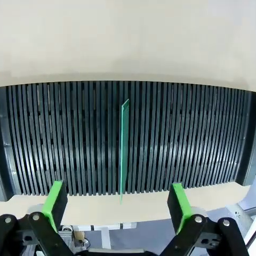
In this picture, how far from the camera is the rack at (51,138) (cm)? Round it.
26 cm
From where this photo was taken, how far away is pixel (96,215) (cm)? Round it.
33 cm
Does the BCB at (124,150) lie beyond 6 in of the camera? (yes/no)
yes
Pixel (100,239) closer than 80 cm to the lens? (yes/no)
no
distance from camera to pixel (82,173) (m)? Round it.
0.28 m
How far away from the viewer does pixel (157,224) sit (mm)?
1513 mm
